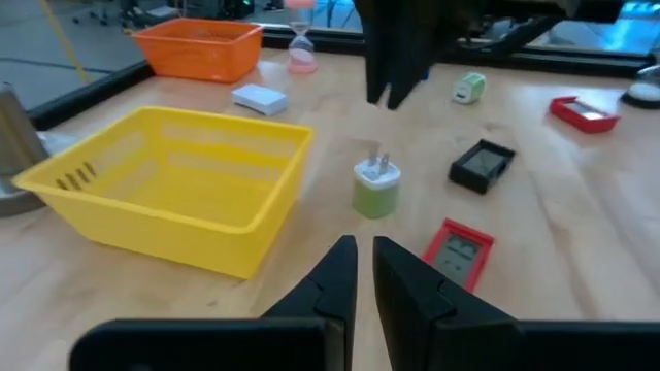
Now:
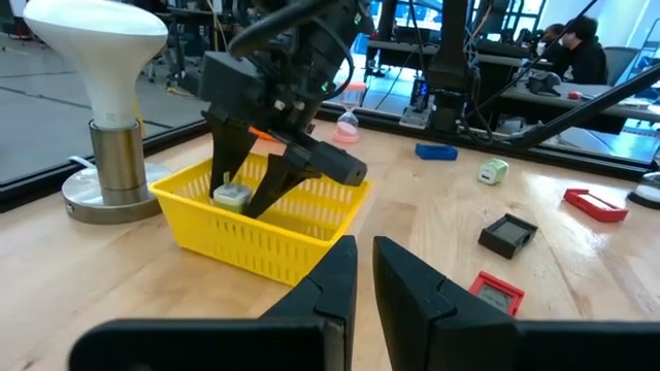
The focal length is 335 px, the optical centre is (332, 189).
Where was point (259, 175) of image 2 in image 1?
[180, 134]
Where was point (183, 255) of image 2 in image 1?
[96, 245]
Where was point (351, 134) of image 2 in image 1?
[307, 62]
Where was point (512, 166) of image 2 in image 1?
[490, 79]
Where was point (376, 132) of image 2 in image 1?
[337, 56]
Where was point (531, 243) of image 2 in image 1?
[508, 172]
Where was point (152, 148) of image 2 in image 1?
[68, 113]
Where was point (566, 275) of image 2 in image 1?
[546, 206]
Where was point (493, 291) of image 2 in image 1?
[459, 240]
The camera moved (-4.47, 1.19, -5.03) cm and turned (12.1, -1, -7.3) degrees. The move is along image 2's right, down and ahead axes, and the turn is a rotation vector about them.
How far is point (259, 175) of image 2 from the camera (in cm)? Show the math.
Same point in image 1: (180, 134)
Lens distortion: small
Corrected for the turn = (180, 134) rotated by (-12.1, 1, 7.3) degrees = (193, 187)
Parallax in x = 193 − 259 = -66 px
Pixels from centre = 193 − 332 = -139 px
Depth = (focal length × move right − pixels from centre × move ahead) / parallax = (335 × (-4.47) − (-139) × (-5.03)) / (-66) = (-1497.45 − 699.17) / (-66) = -2196.62 / (-66) = 33.3 cm
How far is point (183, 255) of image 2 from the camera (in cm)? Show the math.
Same point in image 1: (96, 245)
Lens distortion: small
Corrected for the turn = (96, 245) rotated by (-12.1, 1, 7.3) degrees = (83, 288)
Parallax in x = 83 − 183 = -100 px
Pixels from centre = 83 − 332 = -249 px
Depth = (focal length × move right − pixels from centre × move ahead) / parallax = (335 × (-4.47) − (-249) × (-5.03)) / (-100) = (-1497.45 − 1252.47) / (-100) = -2749.92 / (-100) = 27.5 cm
